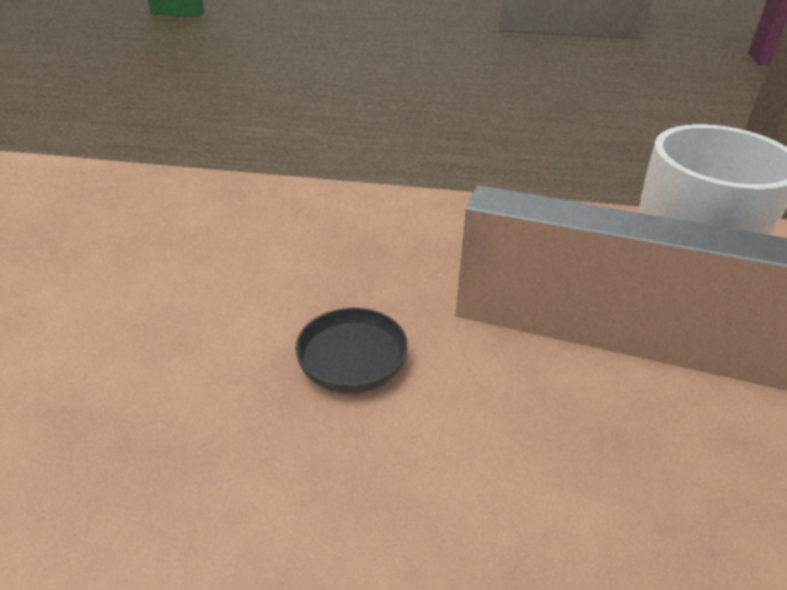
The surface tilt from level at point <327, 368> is 0°.
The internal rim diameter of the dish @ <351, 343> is 6.5 centimetres.
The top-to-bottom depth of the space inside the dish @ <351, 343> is 1.0 centimetres.
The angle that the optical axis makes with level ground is 39°.
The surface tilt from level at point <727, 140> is 89°.
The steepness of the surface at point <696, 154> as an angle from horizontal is 88°.
